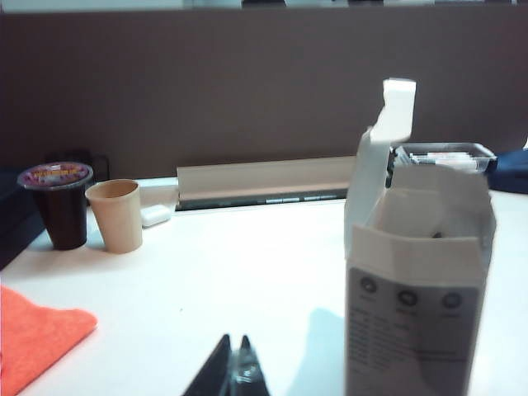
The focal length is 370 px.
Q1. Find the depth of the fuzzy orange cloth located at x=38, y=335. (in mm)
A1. Approximately 389 millimetres.

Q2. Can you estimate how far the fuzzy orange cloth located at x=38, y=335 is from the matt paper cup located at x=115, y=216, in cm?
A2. Around 18.8 centimetres.

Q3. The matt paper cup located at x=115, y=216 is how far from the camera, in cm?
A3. Roughly 53.6 centimetres.

